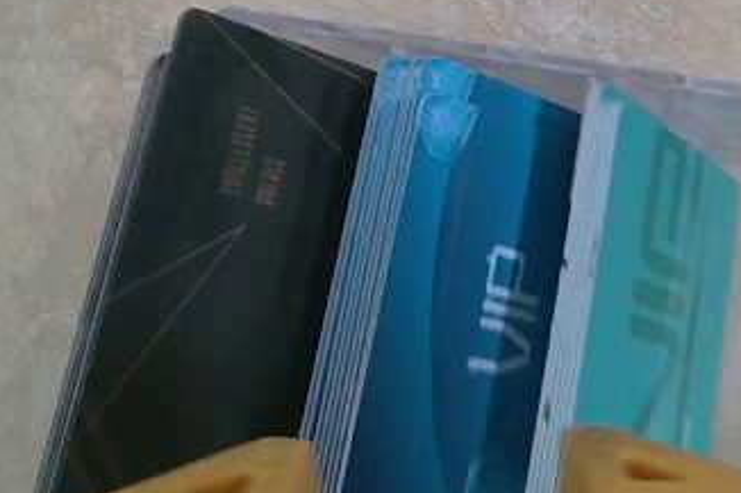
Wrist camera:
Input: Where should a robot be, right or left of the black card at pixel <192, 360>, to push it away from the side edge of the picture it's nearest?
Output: left
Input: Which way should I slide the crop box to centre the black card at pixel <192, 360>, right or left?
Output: left
